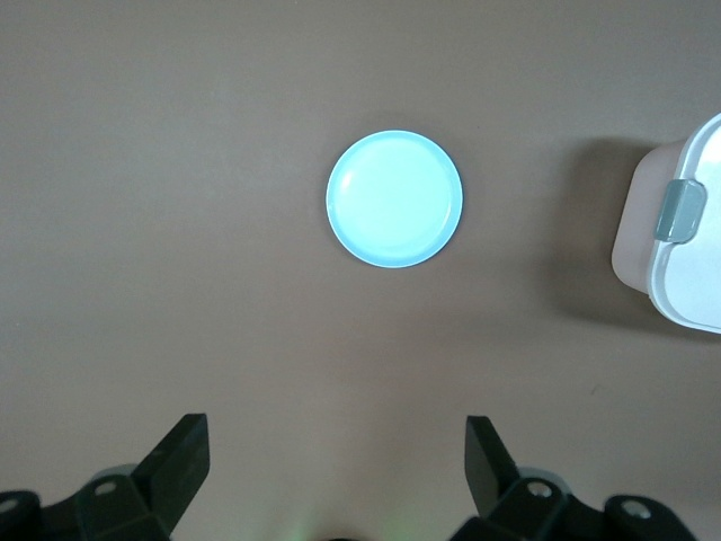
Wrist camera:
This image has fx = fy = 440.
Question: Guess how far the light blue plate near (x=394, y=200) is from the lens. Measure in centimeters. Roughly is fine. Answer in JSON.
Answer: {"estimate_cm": 61}

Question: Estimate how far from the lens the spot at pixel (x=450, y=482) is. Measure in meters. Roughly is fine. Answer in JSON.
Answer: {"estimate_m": 0.69}

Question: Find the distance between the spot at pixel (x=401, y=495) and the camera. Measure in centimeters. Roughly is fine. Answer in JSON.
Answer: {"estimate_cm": 69}

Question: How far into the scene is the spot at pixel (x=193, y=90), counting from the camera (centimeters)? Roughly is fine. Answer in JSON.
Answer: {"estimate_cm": 60}

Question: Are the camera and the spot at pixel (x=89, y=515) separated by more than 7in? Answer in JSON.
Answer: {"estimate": false}

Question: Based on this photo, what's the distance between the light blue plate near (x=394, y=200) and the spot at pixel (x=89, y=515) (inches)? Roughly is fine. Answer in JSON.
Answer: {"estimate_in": 21}

